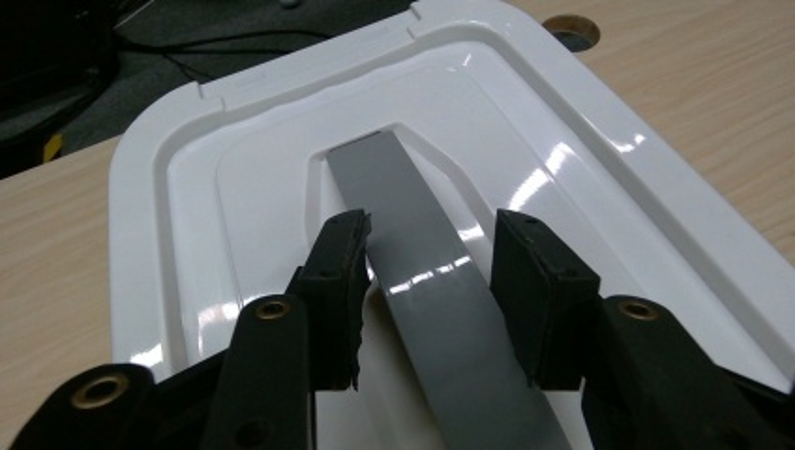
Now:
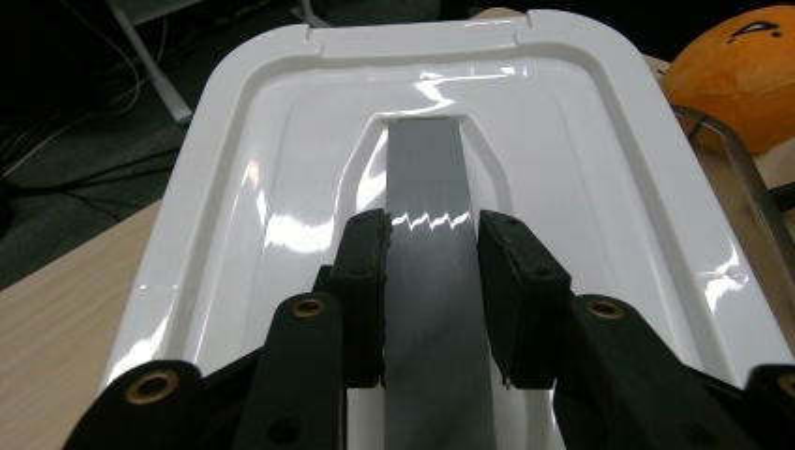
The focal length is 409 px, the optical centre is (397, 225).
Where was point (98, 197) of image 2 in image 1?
[193, 67]
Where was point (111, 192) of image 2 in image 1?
[206, 64]
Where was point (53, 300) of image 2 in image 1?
[81, 193]
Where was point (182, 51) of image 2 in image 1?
out of view
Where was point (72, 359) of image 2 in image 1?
[82, 270]
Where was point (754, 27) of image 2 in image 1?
out of view
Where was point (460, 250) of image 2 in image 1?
moved
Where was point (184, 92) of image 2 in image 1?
out of view
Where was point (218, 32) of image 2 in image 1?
out of view
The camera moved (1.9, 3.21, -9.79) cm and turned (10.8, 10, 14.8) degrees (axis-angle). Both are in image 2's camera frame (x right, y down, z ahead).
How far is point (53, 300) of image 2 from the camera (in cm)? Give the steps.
Same point in image 1: (81, 193)
Lens distortion: small
Corrected for the turn = (81, 193) rotated by (-10.8, -10, -14.8) degrees = (-48, 380)
Shift in x = -48 - 53 = -101 px
Pixels from centre = -48 - 397 = -445 px
Depth = (focal length × move right - pixels from centre × move ahead) / shift = (409 × 1.9 - (-445) × (-9.79)) / (-101) = (777.1 - 4356.55) / (-101) = -3579.45 / (-101) = 35.4 cm
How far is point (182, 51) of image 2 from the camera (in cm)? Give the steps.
Same point in image 1: out of view, so can't triangulate
Depth by eye ≈ 192.2 cm
